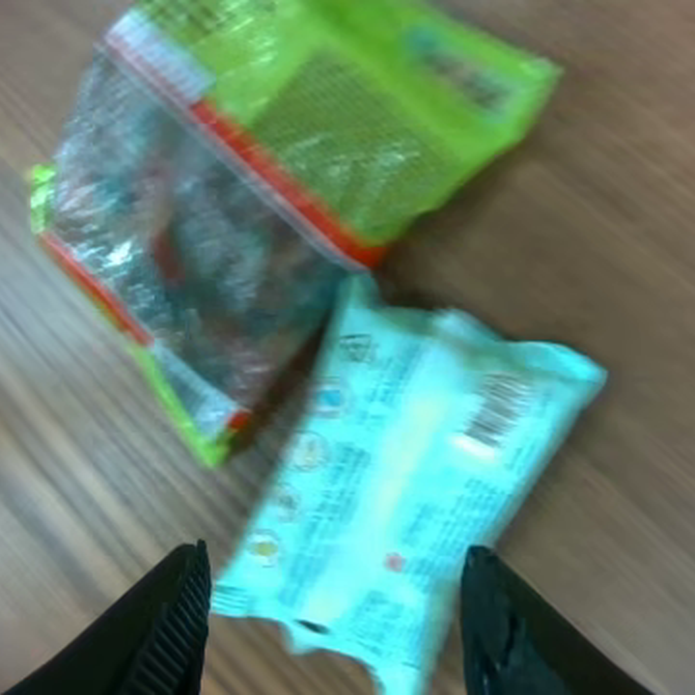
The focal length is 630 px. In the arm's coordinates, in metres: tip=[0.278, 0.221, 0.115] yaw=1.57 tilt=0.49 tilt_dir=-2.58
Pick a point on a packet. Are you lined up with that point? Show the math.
Packet: pixel (444, 404)
Spot straight below the gripper: (424, 456)
Gap right in the picture ~ 0.006 m
Gap up in the picture ~ 0.016 m
Picture right, in the arm's axes = (cos(yaw), sin(yaw)) = (cos(1.57), sin(1.57)) = (0.001, 1.000)
Picture up, in the arm's axes = (-sin(yaw), cos(yaw)) = (-1.000, 0.001)
Move = gap right * picture right + gap up * picture up = 0.006 * (0.001, 1.000) + 0.016 * (-1.000, 0.001) = (-0.016, 0.006) m
New position = tip + move = (0.278, 0.221) + (-0.016, 0.006) = (0.262, 0.227) m
Distance to move = sqrt((-0.016)**2 + 0.006**2) = 0.017 m
Lined up (within 0.02 m)? 0.017 < 0.02, so yes
